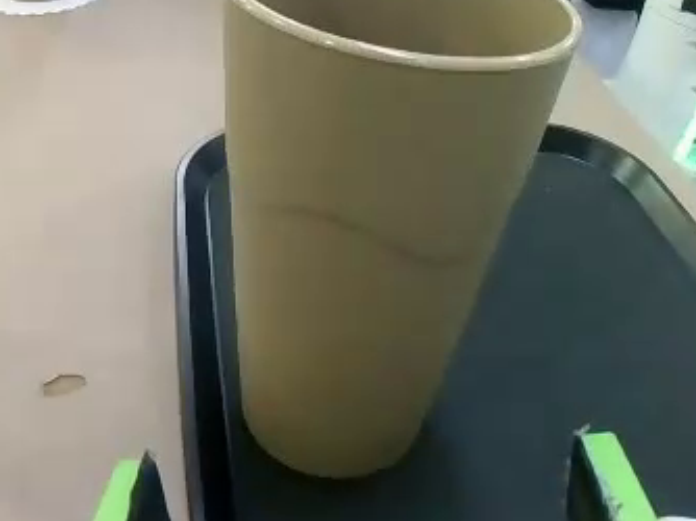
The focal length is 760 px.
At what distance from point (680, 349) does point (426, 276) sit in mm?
189

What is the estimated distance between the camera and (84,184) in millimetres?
354

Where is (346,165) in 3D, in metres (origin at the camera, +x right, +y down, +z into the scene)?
(0.000, -0.020, 0.155)

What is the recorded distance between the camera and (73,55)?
1.490 feet

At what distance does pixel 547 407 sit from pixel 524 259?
0.09 metres

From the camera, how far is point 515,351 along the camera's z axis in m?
0.30

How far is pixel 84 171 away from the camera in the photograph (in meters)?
0.36

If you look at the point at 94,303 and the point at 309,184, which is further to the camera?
the point at 94,303

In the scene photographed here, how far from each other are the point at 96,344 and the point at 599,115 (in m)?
0.35

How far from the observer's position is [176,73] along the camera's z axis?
1.481 ft

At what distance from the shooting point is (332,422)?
223mm

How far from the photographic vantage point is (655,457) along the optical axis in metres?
0.27

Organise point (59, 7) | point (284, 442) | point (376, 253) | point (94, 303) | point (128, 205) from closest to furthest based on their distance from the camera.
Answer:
point (376, 253) < point (284, 442) < point (94, 303) < point (128, 205) < point (59, 7)

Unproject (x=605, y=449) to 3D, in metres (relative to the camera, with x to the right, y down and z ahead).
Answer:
(0.047, 0.035, 0.130)

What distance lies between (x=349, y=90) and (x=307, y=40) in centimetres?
1.3

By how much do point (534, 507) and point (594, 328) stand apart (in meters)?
0.10

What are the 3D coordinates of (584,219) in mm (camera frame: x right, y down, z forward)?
(123, -20, 380)

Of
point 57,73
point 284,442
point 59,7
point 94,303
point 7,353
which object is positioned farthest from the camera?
point 59,7

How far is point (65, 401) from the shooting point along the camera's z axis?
0.845 feet

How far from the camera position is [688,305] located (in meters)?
0.34

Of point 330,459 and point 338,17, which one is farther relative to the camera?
point 330,459

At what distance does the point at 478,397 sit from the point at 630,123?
0.28m

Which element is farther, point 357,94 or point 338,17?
point 338,17
